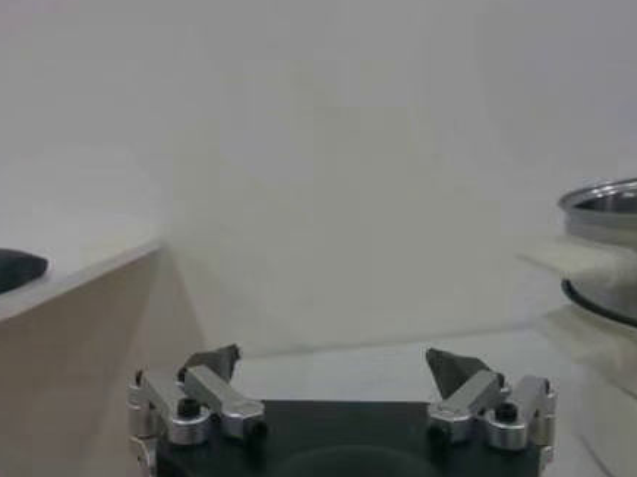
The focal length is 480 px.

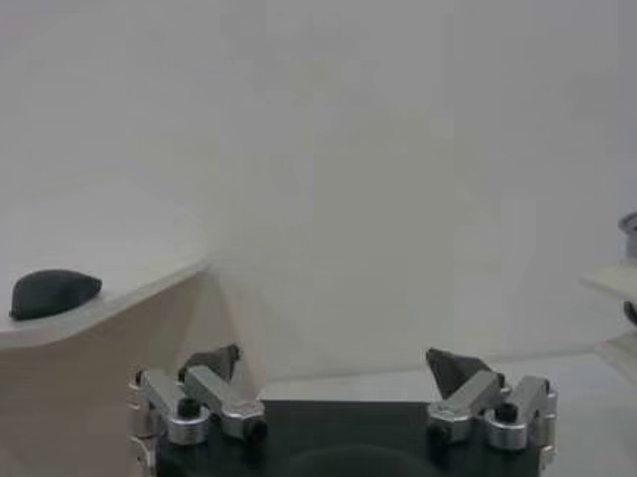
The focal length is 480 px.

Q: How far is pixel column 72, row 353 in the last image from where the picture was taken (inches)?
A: ~32.3 inches
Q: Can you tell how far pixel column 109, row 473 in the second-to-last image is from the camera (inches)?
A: ~33.2 inches
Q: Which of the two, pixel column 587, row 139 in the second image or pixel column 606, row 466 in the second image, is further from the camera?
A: Pixel column 587, row 139 in the second image
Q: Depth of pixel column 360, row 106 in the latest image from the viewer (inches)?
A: ~26.5 inches
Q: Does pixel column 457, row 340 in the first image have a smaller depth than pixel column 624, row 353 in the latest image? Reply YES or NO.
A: NO
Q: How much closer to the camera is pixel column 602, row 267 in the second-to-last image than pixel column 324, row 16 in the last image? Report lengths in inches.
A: 13.6 inches
